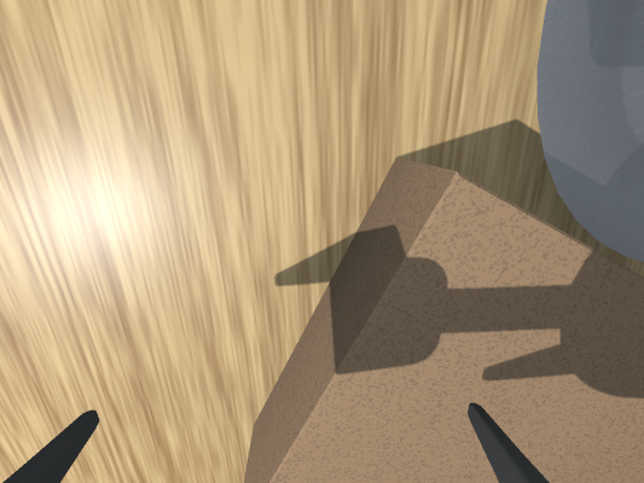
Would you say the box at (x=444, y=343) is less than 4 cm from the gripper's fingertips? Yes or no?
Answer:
no
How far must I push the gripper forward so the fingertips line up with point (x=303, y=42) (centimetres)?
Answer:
roughly 7.2 cm
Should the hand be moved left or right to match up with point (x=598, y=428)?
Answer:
right
